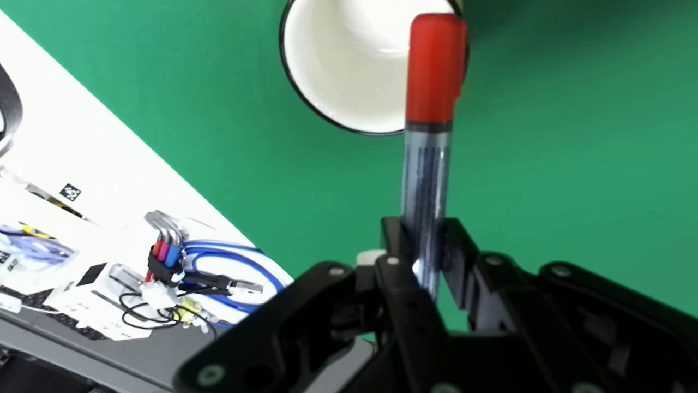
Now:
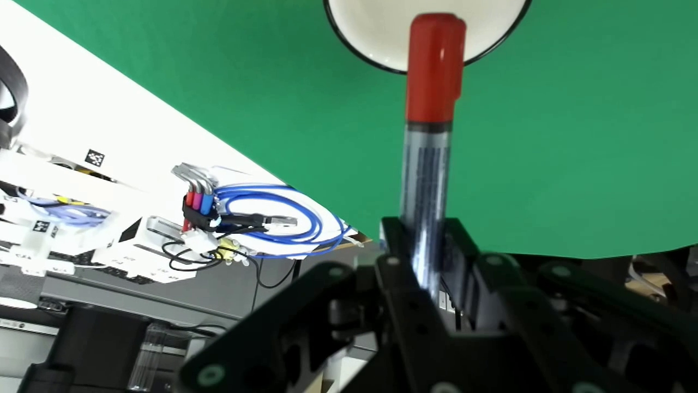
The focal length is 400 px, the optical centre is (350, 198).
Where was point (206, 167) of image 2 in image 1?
[178, 218]
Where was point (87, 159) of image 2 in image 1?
[62, 192]
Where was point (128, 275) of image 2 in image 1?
[79, 325]
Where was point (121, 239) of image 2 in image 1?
[79, 283]
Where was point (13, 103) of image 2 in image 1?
[4, 127]
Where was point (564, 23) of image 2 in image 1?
[519, 118]
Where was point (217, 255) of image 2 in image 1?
[175, 316]
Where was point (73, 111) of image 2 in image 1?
[60, 142]
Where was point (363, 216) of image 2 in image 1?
hidden
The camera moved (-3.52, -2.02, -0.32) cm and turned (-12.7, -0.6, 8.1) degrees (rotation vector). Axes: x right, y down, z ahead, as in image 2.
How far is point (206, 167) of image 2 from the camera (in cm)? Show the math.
In image 1: (178, 218)
Lens distortion: small
Corrected for the turn = (178, 218) rotated by (12.7, 0.6, -8.1) degrees = (180, 153)
Disparity in x = 180 - 206 = -26 px
Pixels from centre = 180 - 350 = -170 px
Depth = (focal length × move right - pixels from centre × move ahead) / disparity = (400 × (-3.52) - (-170) × (-0.32)) / (-26) = (-1408 - 54.4) / (-26) = -1462.4 / (-26) = 56.2 cm
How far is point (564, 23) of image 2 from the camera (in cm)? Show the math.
In image 1: (519, 118)
Lens distortion: small
Corrected for the turn = (519, 118) rotated by (12.7, 0.6, -8.1) degrees = (517, -7)
Disparity in x = 517 - 564 = -47 px
Pixels from centre = 517 - 350 = 167 px
Depth = (focal length × move right - pixels from centre × move ahead) / disparity = (400 × (-3.52) - 167 × (-0.32)) / (-47) = (-1408 - (-53.44)) / (-47) = -1354.56 / (-47) = 28.8 cm
